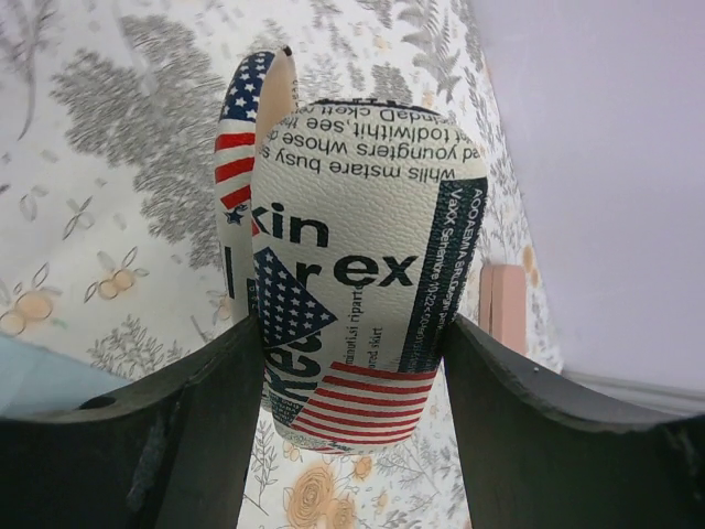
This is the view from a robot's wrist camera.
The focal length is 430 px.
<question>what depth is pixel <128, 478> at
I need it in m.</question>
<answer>0.060</answer>
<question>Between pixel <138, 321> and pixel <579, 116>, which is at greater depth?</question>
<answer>pixel <579, 116></answer>
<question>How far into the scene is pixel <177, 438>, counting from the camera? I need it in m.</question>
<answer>0.075</answer>
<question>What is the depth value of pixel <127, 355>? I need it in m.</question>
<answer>0.206</answer>
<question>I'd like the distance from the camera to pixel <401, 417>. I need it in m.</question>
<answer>0.156</answer>
